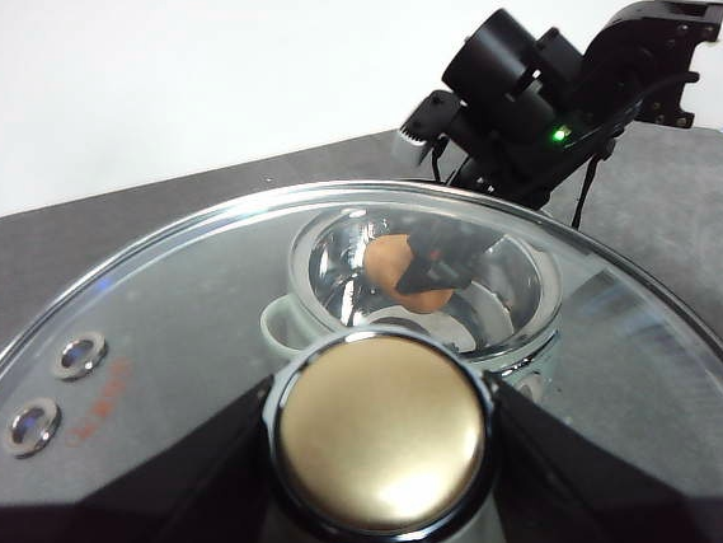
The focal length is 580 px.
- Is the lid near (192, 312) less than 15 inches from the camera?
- Yep
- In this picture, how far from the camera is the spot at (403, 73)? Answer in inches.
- 36.0 inches
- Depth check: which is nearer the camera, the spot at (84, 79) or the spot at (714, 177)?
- The spot at (84, 79)
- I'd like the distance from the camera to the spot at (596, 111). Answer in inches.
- 13.6 inches
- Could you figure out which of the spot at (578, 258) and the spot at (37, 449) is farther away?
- The spot at (578, 258)
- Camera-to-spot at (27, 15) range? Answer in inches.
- 24.3 inches
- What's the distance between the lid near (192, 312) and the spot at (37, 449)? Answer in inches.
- 2.2 inches
